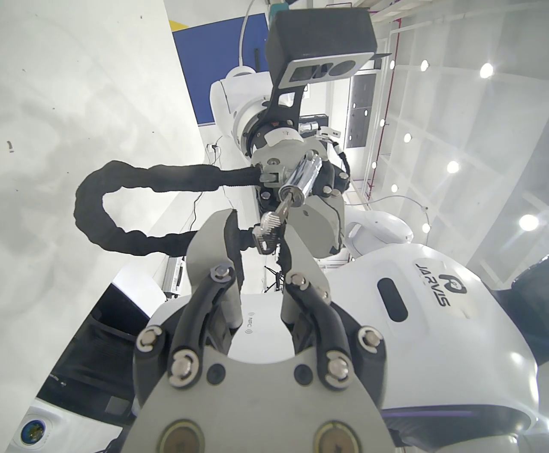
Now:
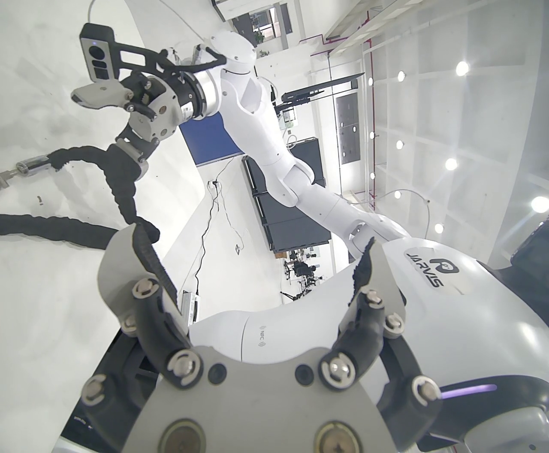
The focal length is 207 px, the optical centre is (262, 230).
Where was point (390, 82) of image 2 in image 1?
[411, 69]
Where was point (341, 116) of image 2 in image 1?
[355, 97]
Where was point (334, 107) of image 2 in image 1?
[349, 85]
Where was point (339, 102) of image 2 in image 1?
[355, 81]
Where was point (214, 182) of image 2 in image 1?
[214, 145]
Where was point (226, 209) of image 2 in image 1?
hidden
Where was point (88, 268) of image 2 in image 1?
[65, 234]
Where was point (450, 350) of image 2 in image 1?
[445, 372]
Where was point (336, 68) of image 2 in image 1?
hidden
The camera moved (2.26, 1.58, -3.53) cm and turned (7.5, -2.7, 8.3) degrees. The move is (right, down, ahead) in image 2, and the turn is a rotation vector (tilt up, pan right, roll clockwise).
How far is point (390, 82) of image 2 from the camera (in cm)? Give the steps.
Match in image 1: (411, 69)
Lens distortion: too large to triangulate
Depth ≈ 508.2 cm
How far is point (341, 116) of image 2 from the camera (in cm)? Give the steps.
Match in image 1: (355, 97)
Lens distortion: small
With the camera's turn undone = (355, 97) rotated by (-7.5, 2.7, -8.3) degrees = (342, 119)
Disparity in y = 119 − 116 = 3 px, too small to triangulate
Depth ≈ 597.8 cm
